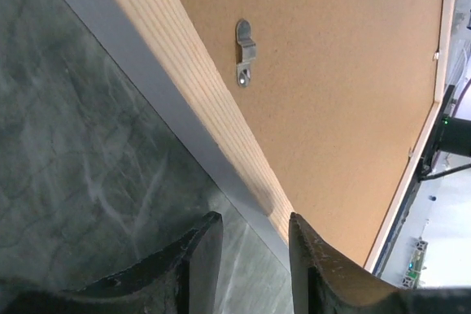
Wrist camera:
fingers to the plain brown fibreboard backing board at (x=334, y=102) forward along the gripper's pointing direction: 87 millimetres
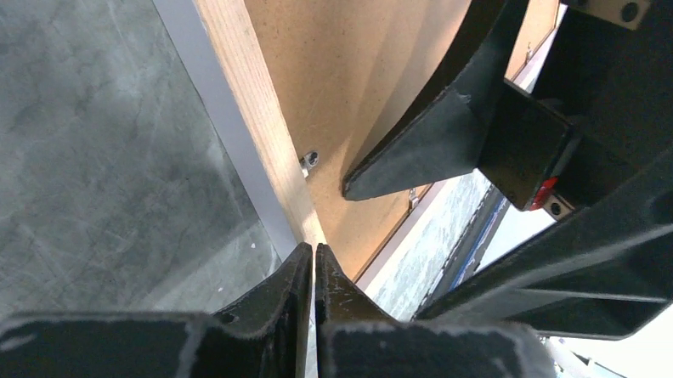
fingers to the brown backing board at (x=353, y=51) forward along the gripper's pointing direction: 71 millimetres
